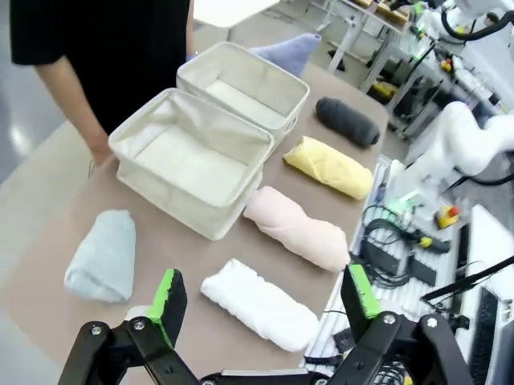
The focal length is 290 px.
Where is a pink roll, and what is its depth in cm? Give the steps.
Position in the image: (311, 238)
Edges: (249, 200), (349, 260)
Span in pixels = √((349 - 249)² + (260 - 200)²) = 117 px
Actual span ≈ 24.2 cm
Depth = focal length × actual span / span in pixels = 290 × 24.2 / 117 = 60.0 cm
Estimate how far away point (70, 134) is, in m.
1.606
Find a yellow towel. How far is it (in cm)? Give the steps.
Position in the image: (315, 158)
Edges: (322, 182), (338, 152)
Span in pixels = √((338 - 322)² + (182 - 152)²) = 34 px
Actual span ≈ 8.6 cm
Depth = focal length × actual span / span in pixels = 290 × 8.6 / 34 = 73.4 cm
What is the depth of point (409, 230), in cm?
90.1
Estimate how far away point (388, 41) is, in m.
1.777
